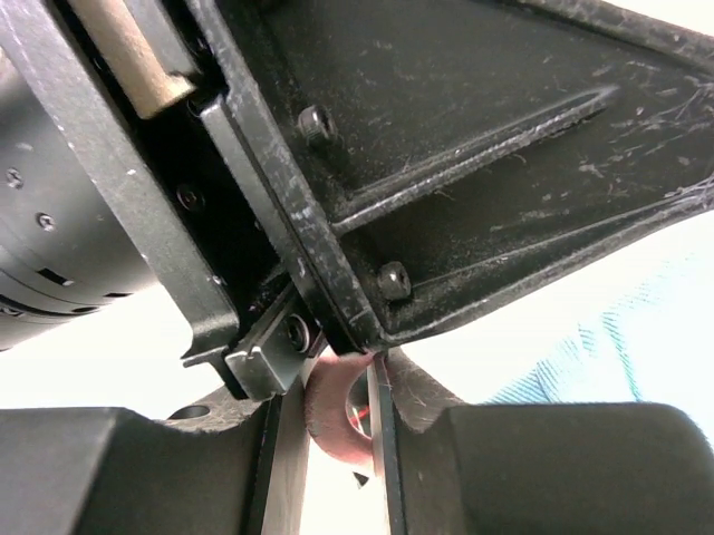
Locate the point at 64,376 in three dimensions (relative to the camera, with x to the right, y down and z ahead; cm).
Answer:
(-34.9, 12.5, 51.6)

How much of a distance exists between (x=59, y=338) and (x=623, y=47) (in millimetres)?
631

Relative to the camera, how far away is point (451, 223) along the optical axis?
0.271 feet

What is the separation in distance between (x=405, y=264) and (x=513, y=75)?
0.125ft

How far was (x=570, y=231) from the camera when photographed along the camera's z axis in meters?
0.079

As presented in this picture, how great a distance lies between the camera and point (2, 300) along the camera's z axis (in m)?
0.109

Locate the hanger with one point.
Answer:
(335, 415)

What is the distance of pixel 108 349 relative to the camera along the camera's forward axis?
1.811 feet

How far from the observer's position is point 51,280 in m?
0.103

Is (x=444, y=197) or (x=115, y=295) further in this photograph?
(x=115, y=295)

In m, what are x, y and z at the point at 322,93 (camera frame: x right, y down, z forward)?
(-0.006, -0.032, 0.078)

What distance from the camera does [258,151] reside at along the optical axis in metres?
0.071

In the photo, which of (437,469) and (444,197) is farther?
(444,197)

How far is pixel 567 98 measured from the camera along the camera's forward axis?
0.071 meters

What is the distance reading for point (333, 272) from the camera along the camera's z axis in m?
0.077

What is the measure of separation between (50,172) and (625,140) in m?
0.104

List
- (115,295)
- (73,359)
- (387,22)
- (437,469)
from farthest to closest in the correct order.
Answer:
(73,359), (115,295), (387,22), (437,469)

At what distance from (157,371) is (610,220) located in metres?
0.594
